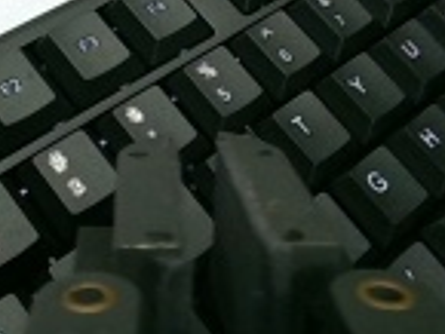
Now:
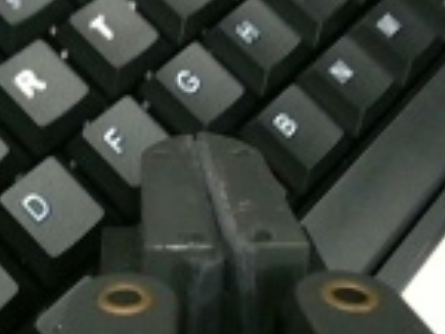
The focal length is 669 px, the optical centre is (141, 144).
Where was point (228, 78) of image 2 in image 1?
[412, 181]
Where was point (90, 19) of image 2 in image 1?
[290, 117]
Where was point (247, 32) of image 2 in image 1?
[429, 137]
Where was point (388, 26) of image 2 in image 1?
out of view
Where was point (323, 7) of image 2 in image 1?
out of view
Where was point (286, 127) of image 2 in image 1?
out of view
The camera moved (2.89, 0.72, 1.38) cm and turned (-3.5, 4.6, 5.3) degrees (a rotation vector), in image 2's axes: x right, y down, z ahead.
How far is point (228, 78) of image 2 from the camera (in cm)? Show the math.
In image 1: (412, 181)
Lens distortion: small
With the camera's turn undone = (412, 181) rotated by (3.5, -4.6, -5.3) degrees = (352, 118)
Shift in x = 352 − 228 = 124 px
Pixels from centre = 352 − 141 = 211 px
Depth = (focal length × move right − pixels from centre × move ahead) ÷ shift = (669 × 2.89 − 211 × 1.38) ÷ 124 = (1933.41 − 291.18) ÷ 124 = 1642.23 ÷ 124 = 13.2 cm
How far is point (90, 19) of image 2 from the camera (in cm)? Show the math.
In image 1: (290, 117)
Lens distortion: small
With the camera's turn undone = (290, 117) rotated by (3.5, -4.6, -5.3) degrees = (230, 66)
Shift in x = 230 − 90 = 140 px
Pixels from centre = 230 − 141 = 89 px
Depth = (focal length × move right − pixels from centre × move ahead) ÷ shift = (669 × 2.89 − 89 × 1.38) ÷ 140 = (1933.41 − 122.82) ÷ 140 = 1810.59 ÷ 140 = 12.9 cm
